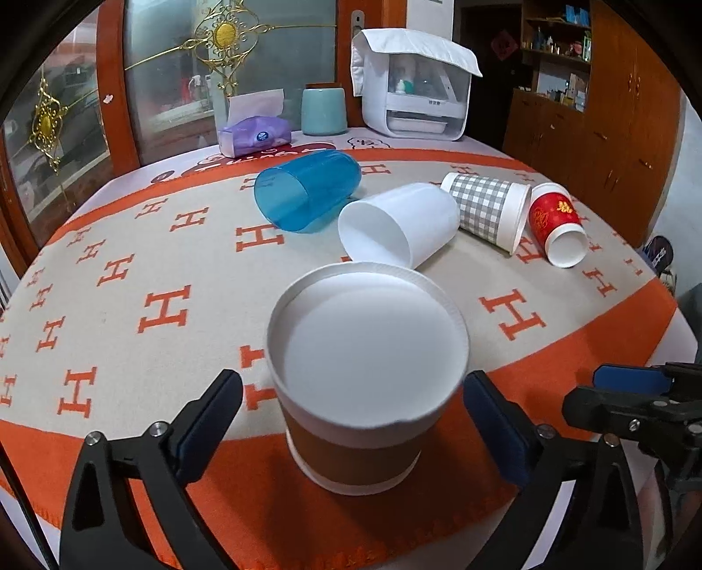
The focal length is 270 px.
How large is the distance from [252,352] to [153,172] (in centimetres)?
60.0

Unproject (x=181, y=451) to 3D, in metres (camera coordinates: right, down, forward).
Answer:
(-0.049, 0.045, 0.058)

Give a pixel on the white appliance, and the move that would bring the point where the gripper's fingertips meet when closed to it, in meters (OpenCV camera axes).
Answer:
[417,88], offset (0.158, -0.524, 0.345)

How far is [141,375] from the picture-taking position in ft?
0.441

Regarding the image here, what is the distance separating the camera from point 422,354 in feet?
0.208

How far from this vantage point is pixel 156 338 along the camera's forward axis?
0.155m

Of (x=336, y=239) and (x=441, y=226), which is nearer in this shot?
(x=441, y=226)

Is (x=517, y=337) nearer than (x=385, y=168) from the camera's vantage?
Yes

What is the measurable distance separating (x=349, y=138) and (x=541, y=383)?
58.6 centimetres

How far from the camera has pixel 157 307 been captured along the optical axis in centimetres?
17.6

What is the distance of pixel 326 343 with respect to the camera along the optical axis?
0.067 meters

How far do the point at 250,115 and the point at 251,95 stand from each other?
5.0 centimetres

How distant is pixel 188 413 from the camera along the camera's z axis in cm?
7.4

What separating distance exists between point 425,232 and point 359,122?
2.094 ft

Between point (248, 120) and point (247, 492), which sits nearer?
point (247, 492)

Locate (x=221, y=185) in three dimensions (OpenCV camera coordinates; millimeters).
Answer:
(-187, -164, 340)

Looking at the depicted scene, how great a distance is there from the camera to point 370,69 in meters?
0.463

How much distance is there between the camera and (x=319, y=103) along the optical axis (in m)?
0.495
